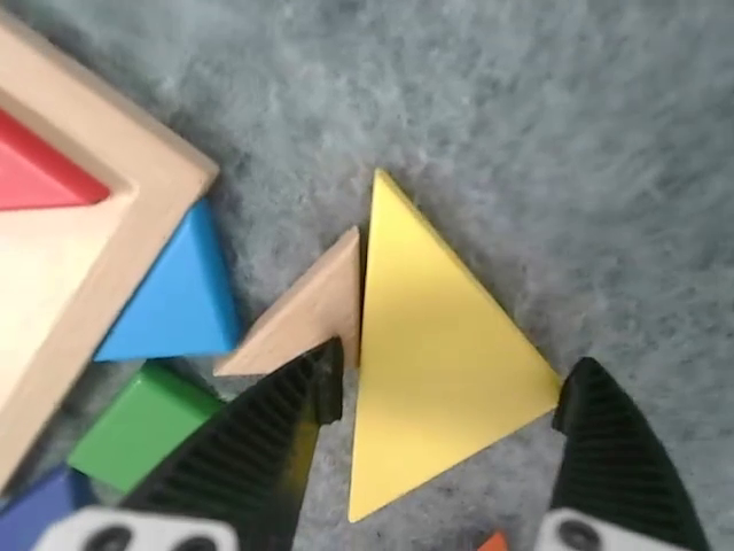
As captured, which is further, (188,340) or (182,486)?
(188,340)

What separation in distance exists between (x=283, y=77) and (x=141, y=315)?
0.059m

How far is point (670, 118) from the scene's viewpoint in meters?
0.102

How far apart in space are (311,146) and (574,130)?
0.052m

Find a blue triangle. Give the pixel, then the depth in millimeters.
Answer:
(172, 297), 112 millimeters

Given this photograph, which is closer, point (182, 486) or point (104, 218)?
point (182, 486)

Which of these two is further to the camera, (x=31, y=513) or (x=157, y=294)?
(x=31, y=513)

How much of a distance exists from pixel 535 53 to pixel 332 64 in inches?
1.50

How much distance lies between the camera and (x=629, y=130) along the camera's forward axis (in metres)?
0.103

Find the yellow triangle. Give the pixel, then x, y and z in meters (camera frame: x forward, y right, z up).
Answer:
(431, 309), at (0.106, 0.014, -0.008)

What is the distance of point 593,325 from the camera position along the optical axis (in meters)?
0.121

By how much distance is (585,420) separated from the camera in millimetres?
96

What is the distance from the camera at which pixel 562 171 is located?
107 mm

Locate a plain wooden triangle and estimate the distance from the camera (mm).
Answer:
[304, 320], 113 mm

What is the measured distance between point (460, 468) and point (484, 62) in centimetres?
10.2

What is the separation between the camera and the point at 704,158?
0.105 metres

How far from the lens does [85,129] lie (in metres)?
0.096

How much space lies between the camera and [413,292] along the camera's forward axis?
10.5cm

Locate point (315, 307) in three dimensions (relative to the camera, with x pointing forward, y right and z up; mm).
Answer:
(111, -10, -8)

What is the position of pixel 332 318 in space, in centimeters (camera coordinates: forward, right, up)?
(11.2, -0.6, -1.1)
